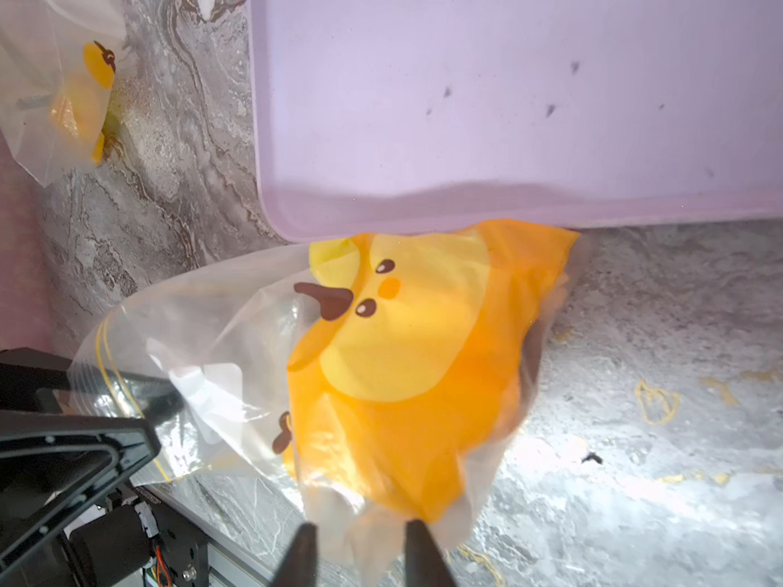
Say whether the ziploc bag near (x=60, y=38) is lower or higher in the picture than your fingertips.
The ziploc bag near (x=60, y=38) is higher in the picture.
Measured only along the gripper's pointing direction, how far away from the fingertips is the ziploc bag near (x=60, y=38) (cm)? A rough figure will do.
Estimated 26 centimetres.
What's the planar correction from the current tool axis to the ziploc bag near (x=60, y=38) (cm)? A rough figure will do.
Move the gripper 22 centimetres to the left and 14 centimetres up.
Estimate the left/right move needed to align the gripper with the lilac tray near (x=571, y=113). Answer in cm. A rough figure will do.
That's 8 centimetres to the right.
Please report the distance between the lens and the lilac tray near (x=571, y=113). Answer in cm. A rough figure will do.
About 15 centimetres from the camera.
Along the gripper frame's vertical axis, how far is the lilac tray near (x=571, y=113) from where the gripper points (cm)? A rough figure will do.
Approximately 9 centimetres up.
